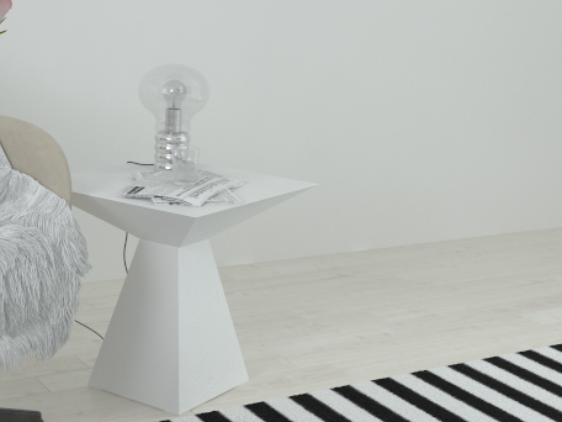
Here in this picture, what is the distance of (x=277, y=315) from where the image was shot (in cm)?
338

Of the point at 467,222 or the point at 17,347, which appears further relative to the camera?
the point at 467,222

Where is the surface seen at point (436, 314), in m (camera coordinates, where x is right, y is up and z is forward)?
(0.49, -0.32, 3.47)

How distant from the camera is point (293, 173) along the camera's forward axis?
3.95 m

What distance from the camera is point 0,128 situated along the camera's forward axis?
2514 millimetres

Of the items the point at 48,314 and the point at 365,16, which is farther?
the point at 365,16

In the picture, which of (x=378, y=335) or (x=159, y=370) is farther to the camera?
(x=378, y=335)

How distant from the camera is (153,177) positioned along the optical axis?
264 cm

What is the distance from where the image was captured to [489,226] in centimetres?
453

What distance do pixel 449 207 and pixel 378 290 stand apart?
0.83m

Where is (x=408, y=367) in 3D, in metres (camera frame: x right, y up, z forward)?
(0.35, -0.42, 3.00)

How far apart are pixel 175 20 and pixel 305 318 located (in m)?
1.07

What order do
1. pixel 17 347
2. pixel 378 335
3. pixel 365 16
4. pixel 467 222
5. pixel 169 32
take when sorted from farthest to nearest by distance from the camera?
1. pixel 467 222
2. pixel 365 16
3. pixel 169 32
4. pixel 378 335
5. pixel 17 347

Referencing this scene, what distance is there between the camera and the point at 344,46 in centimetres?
395

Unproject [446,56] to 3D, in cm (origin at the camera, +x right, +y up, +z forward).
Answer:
(64, 60, 422)

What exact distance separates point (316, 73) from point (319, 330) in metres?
1.07

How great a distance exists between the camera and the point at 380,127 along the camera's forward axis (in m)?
4.12

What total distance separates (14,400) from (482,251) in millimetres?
2188

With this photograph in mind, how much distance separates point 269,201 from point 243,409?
0.50m

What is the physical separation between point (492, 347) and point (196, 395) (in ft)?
3.20

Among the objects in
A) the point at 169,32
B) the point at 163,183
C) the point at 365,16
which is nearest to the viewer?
the point at 163,183

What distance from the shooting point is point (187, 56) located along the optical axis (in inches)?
143

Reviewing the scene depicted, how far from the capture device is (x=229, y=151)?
3.79 meters
